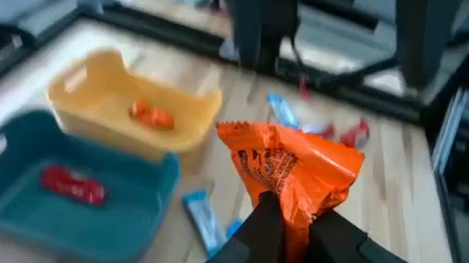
1. Suppose a tracker confused the two and placed the orange-wrapped candy near x=291, y=162 at the red candy near x=62, y=181's location. In the image, is its error toward the left or right?
A) left
B) right
A)
2. To set a block down between the orange-wrapped candy near x=291, y=162 and the red candy near x=62, y=181 in the image, which side of the red candy near x=62, y=181 should it go on, left or right?
A) right
B) left
A)
